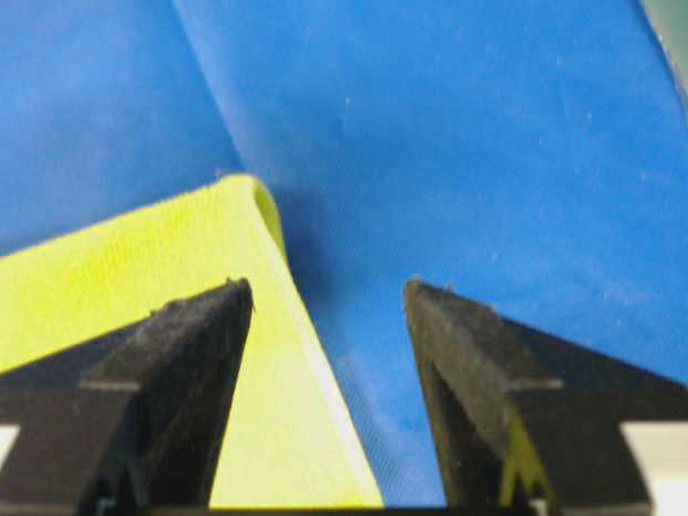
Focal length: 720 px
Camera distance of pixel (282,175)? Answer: ~271 mm
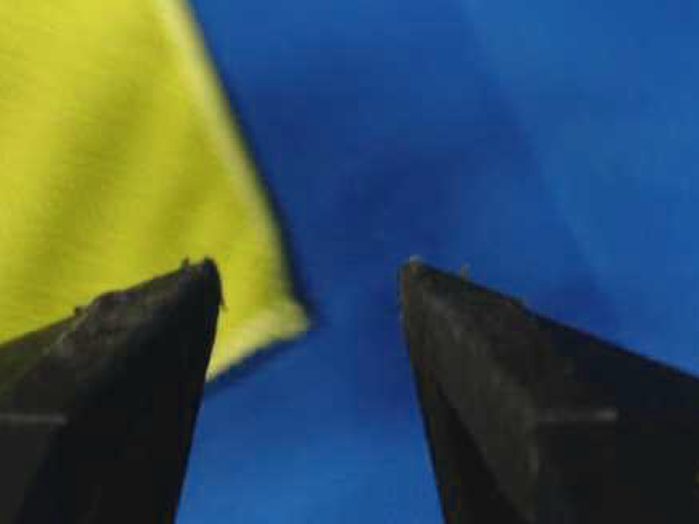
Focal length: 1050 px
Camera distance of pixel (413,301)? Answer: ~149 mm
